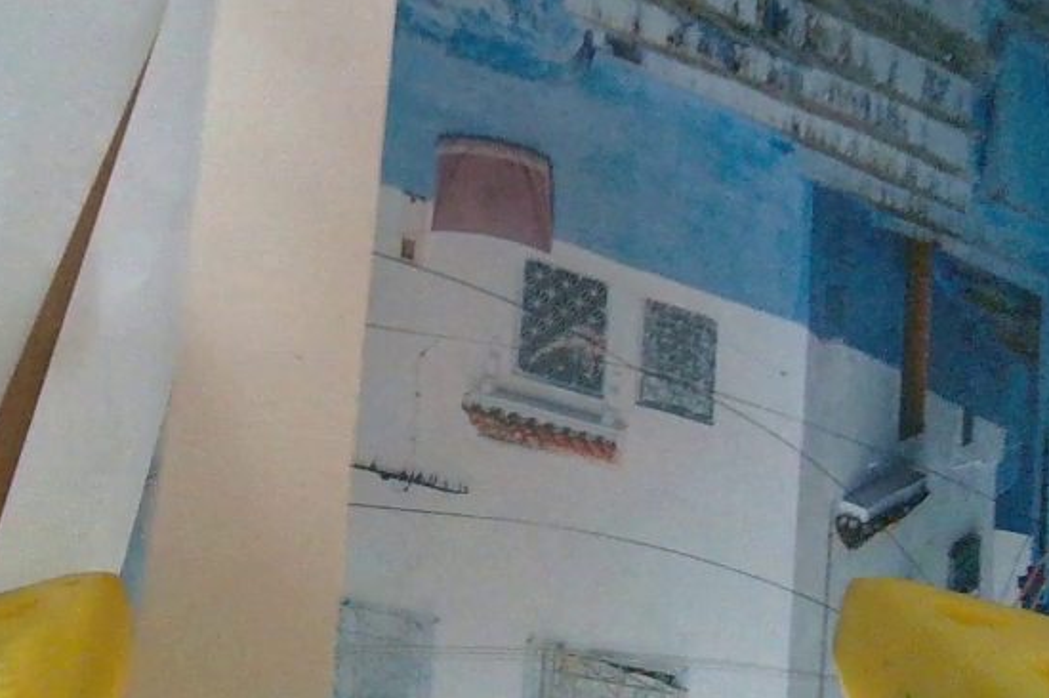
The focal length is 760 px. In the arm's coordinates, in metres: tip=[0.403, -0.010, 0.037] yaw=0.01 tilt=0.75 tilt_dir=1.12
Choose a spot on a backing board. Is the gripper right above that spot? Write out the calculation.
Backing board: pixel (31, 391)
Where the gripper would land: (417, 587)
Offset right in the image ≈ -0.056 m
Offset up in the image ≈ 0.029 m
Image right, in the arm's axes = (cos(yaw), sin(yaw)) = (cos(0.01), sin(0.01)) = (1.000, 0.010)
Image up, in the arm's axes = (-sin(yaw), cos(yaw)) = (-0.010, 1.000)
Move = offset right × image right + offset up × image up = -0.056 × (1.000, 0.010) + 0.029 × (-0.010, 1.000) = (-0.056, 0.028) m
Goal = tip + move = (0.403, -0.010) + (-0.056, 0.028) = (0.347, 0.018) m
Length of the move = √((-0.056)² + 0.028²) = 0.063 m
Lined up (within 0.02 m)? 0.063 ≥ 0.02, so no
